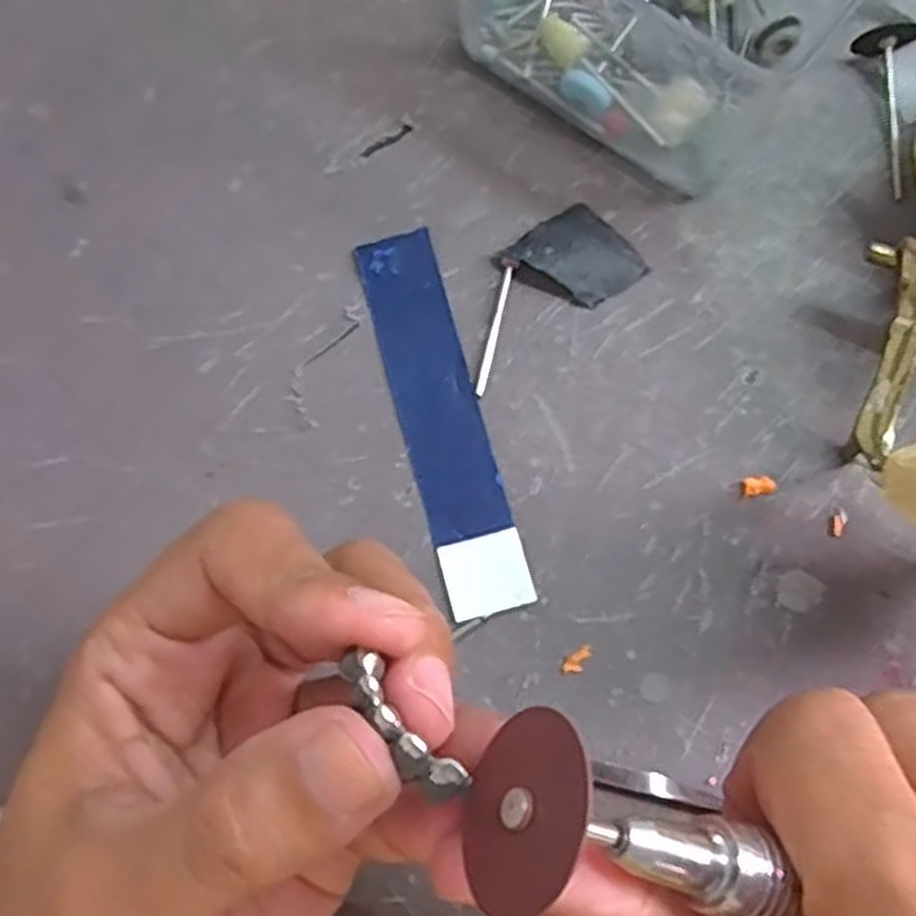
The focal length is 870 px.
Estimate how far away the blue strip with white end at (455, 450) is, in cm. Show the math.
Edge pixels: (388, 239), (496, 615)
Real size ≈ 10.1 cm
Apparent size = √((496 - 388)² + (615 - 239)²) = 391 px
Distance from the camera = focal length · real size / apparent size = 870 · 10.1 / 391 = 22.5 cm
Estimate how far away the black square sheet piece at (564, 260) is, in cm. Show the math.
Edge pixels: (500, 266), (584, 204)
Real size ≈ 2.8 cm
Apparent size = √((584 - 500)² + (266 - 204)²) = 104 px
Distance from the camera = focal length · real size / apparent size = 870 · 2.8 / 104 = 23.4 cm
